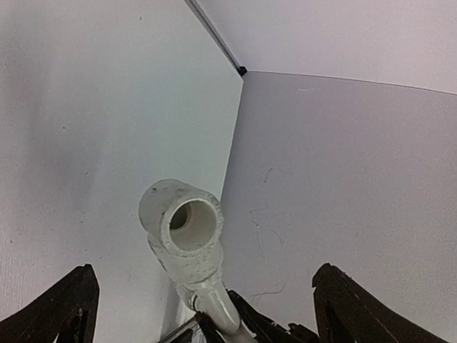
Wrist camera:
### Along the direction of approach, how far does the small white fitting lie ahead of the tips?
2.0in.

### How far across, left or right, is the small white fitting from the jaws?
Left: 0.5in.

